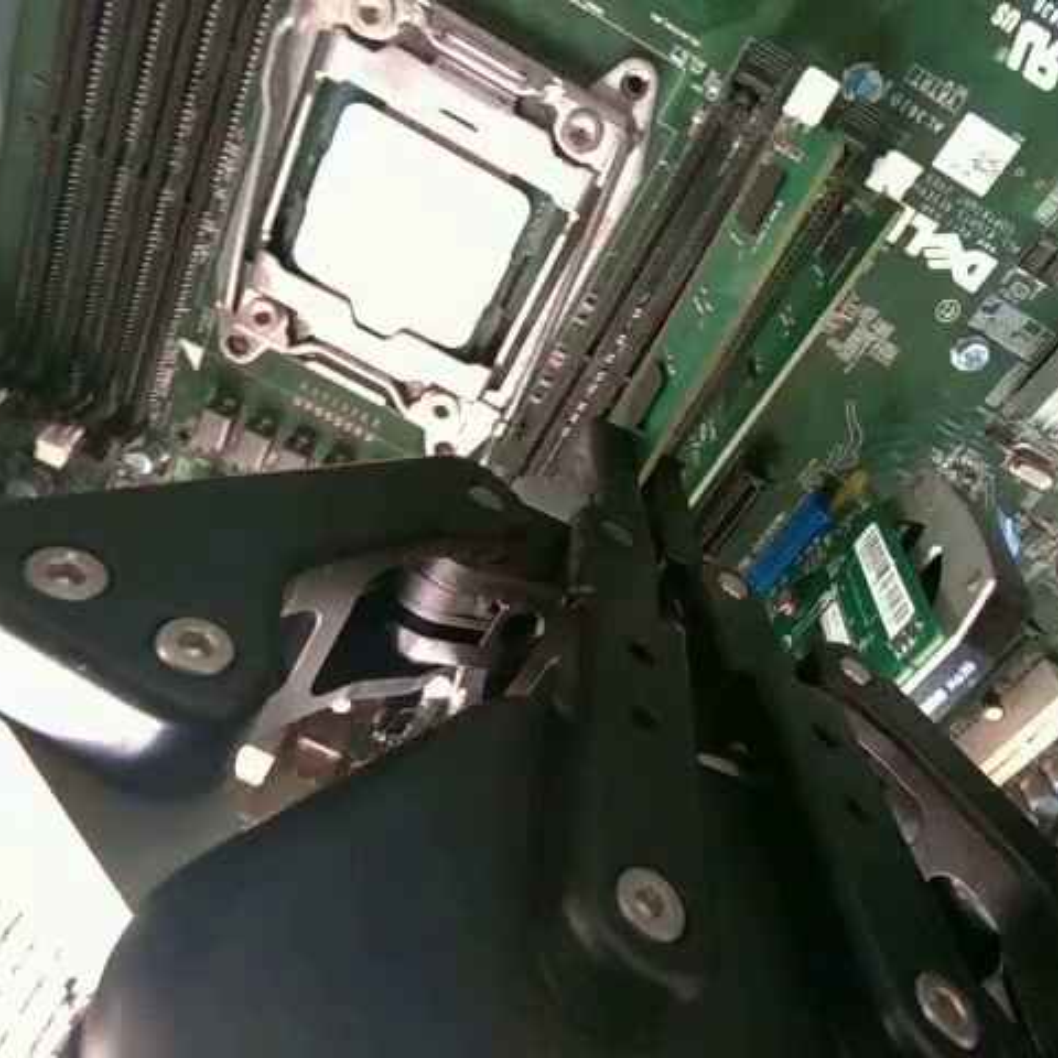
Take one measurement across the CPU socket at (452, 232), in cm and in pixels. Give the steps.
Actual span ≈ 7.7 cm
Endpoints: (246, 177), (591, 270)
Apparent span = sqrt((591 - 246)^2 + (270 - 177)^2) = 357 px
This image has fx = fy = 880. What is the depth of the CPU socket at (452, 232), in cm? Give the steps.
Depth = focal length * actual span / apparent span = 880 * 7.7 / 357 = 19.0 cm
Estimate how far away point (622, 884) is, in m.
0.066
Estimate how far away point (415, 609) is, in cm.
11.3
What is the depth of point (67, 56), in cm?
18.2
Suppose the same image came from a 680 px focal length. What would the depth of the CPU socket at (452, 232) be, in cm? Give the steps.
Depth = focal length * actual span / apparent span = 680 * 7.7 / 357 = 14.7 cm
